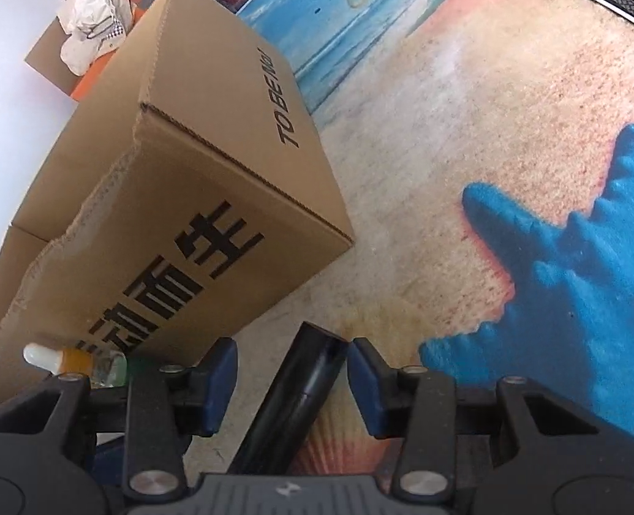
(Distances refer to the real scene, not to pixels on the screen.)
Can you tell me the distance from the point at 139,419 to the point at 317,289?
142 mm

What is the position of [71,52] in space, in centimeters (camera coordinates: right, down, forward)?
(-76.8, -64.8, 119.9)

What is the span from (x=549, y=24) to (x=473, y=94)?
0.174 feet

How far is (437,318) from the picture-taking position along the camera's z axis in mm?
163

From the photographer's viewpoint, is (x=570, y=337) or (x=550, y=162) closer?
(x=570, y=337)

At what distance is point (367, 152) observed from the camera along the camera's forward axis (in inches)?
8.99

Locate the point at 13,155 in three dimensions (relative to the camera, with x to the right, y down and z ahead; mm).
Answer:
(-896, -300, 1123)

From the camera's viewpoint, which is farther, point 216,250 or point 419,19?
point 419,19

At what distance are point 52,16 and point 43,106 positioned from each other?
61.2cm

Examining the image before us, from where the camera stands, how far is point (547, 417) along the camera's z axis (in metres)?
0.078

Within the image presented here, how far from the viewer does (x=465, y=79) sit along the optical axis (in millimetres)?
199

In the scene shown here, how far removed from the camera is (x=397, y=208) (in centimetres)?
19.9

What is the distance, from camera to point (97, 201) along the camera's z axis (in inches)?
5.91

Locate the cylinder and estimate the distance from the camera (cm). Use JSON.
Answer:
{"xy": [277, 431], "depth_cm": 14.8}

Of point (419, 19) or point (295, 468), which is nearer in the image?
point (295, 468)

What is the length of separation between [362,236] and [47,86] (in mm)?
1611

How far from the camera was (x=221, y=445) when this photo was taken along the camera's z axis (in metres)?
0.213

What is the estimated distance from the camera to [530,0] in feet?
0.608
